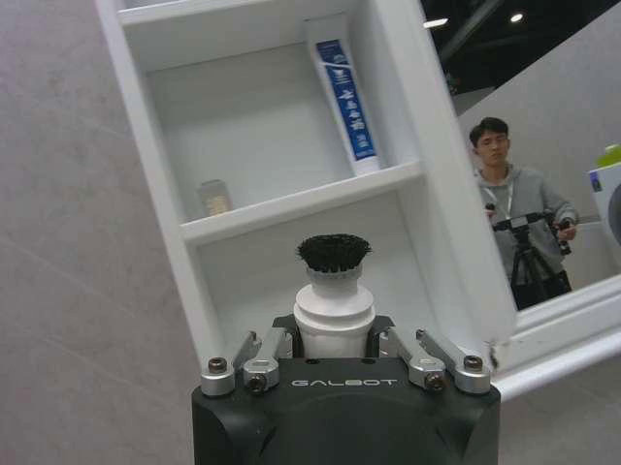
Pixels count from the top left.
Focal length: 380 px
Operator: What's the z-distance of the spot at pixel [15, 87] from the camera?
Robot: 41.6 cm, roughly.
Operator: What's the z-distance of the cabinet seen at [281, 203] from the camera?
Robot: 35.4 cm, roughly.
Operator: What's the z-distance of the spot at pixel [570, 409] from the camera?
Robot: 50.6 cm, roughly.
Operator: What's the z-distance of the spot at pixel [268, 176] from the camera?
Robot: 44.4 cm, roughly.
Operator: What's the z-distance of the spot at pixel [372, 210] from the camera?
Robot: 45.5 cm, roughly.
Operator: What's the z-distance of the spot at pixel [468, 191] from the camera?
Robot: 37.4 cm, roughly.
